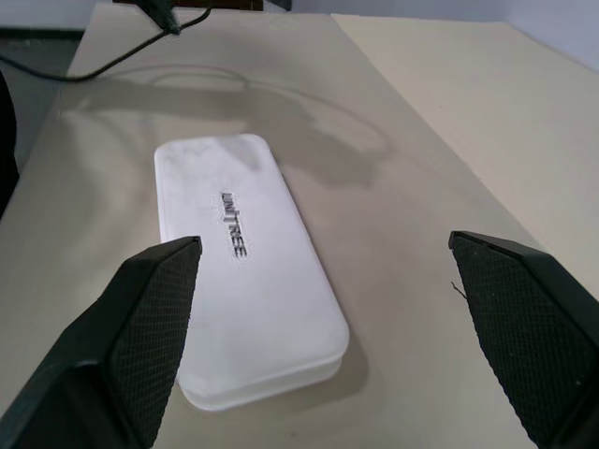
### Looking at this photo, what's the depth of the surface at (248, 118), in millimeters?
373 mm

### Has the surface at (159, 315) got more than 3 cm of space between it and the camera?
yes

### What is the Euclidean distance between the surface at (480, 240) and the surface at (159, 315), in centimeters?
7.4 cm

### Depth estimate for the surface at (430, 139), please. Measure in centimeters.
38.1 cm

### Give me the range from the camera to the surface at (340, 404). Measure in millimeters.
177 mm

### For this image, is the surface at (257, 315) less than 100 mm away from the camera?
no

